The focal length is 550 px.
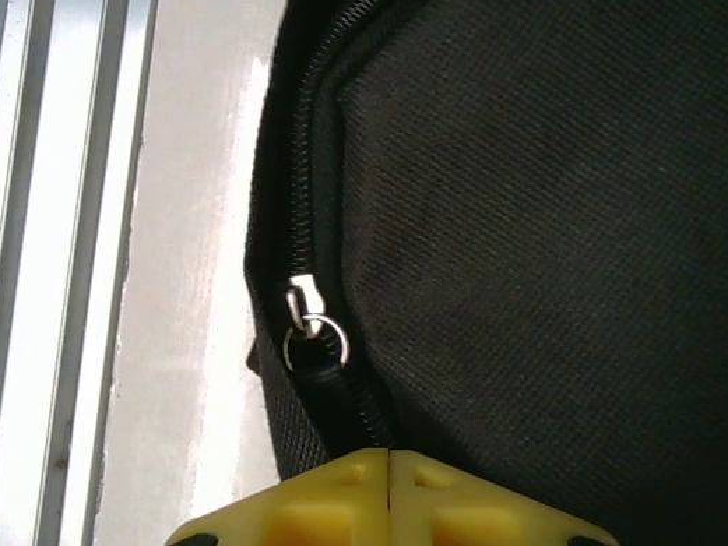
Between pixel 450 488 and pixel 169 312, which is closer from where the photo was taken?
pixel 450 488

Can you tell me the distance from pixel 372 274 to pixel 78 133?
0.17 metres

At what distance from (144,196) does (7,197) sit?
0.181 feet

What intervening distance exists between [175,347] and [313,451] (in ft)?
0.41

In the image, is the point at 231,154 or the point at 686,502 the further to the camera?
the point at 231,154

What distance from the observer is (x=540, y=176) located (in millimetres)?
92

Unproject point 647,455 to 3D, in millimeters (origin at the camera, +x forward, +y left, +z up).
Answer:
(84, -45, -29)

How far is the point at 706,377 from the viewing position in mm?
82

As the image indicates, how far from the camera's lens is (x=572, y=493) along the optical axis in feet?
0.29

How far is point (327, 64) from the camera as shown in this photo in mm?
98

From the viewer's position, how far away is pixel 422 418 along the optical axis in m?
0.09

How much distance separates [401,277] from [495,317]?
0.057 feet

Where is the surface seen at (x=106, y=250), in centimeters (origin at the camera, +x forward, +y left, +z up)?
(20.6, 9.5, 0.8)

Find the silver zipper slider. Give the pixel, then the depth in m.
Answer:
(305, 310), 0.096 m

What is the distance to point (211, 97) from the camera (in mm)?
203

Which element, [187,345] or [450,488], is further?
[187,345]

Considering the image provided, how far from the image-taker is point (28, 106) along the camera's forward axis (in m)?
0.21

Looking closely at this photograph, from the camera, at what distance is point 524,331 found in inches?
3.52
